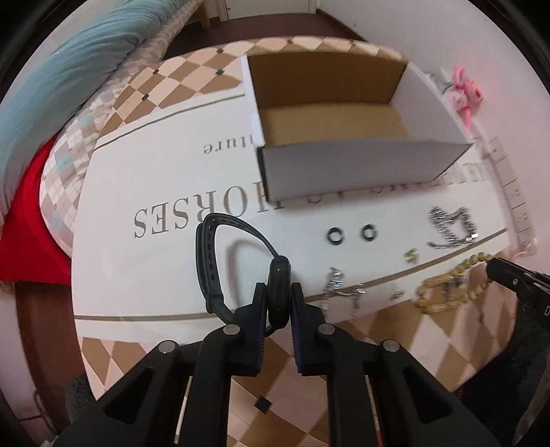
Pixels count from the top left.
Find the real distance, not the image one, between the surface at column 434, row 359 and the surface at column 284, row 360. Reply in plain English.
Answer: The estimated distance from the surface at column 284, row 360 to the surface at column 434, row 359 is 13.6 centimeters.
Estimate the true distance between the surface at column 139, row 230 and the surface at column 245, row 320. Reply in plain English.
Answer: distance from the surface at column 139, row 230 to the surface at column 245, row 320 is roughly 13.5 centimeters
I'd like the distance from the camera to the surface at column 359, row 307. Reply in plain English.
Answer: The estimated depth of the surface at column 359, row 307 from the camera is 14.0 centimeters.
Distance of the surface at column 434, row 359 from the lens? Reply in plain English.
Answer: The surface at column 434, row 359 lies at roughly 12.2 centimeters from the camera.
